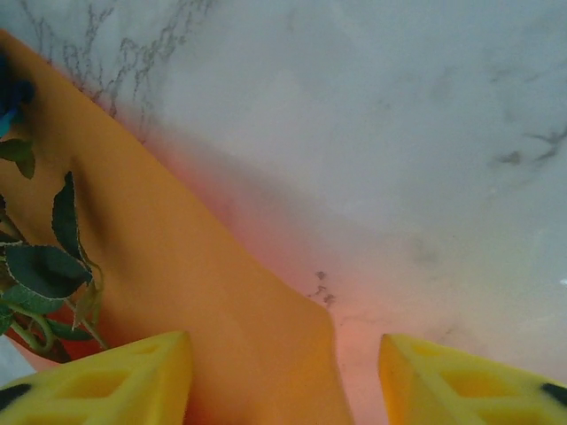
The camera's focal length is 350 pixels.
Prompt: Does pixel (317, 397) appear deeper in the image than pixel (518, 313)?
Response: yes

Prompt: How much distance lies between pixel (518, 313) and pixel (165, 150), point to point? Measure in centimetres. Roughly is fine. Number only.
Response: 12

Prompt: depth from camera for pixel (180, 317)
Measure in centimetres. Roughly is fine. Number only.
Response: 16

